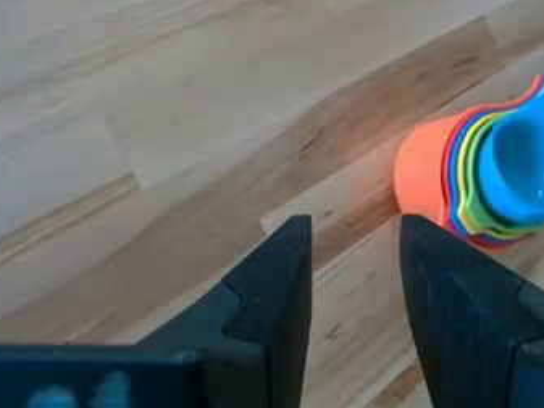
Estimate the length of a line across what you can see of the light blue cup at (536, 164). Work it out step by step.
True span ≈ 7.1 cm
Opposite edges: (534, 223), (539, 98)
Span in pixels = sqrt((539 - 534)^2 + (223 - 98)^2) = 125 px
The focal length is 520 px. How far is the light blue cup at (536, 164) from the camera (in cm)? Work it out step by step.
Distance = focal length * true span / span in pixels = 520 * 7.1 / 125 = 29.5 cm
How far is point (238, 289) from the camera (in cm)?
7.2
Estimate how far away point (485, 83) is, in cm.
38.4
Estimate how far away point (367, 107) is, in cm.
33.3
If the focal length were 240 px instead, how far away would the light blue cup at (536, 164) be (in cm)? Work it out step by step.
Distance = focal length * true span / span in pixels = 240 * 7.1 / 125 = 13.6 cm
